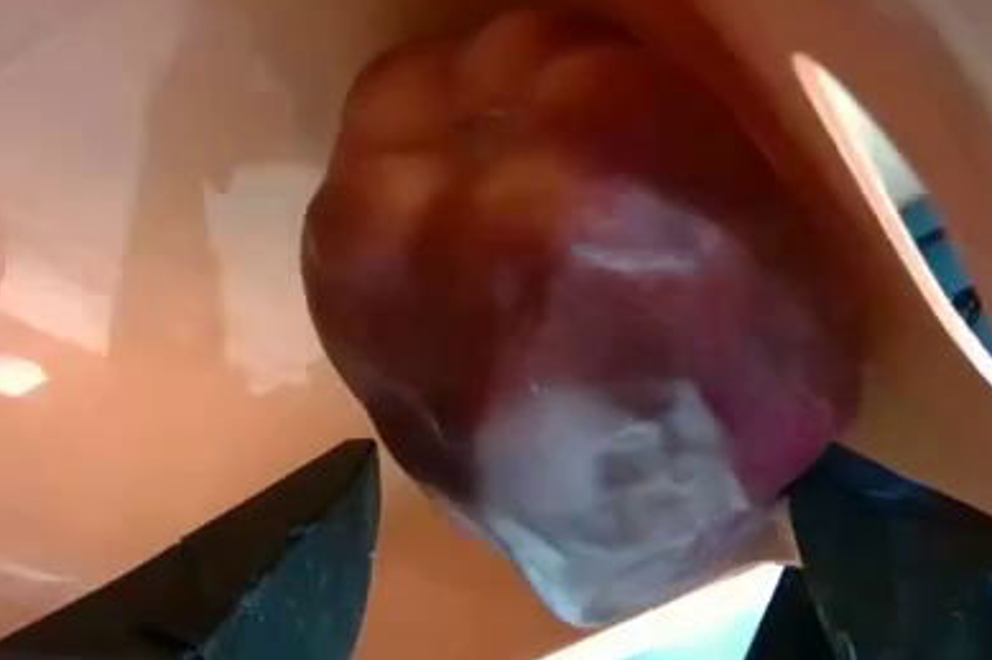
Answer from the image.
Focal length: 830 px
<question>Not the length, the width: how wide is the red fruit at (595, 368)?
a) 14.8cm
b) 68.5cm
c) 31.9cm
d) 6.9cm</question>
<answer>d)</answer>
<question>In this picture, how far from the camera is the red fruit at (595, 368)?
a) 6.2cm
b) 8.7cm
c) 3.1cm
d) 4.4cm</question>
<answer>b)</answer>
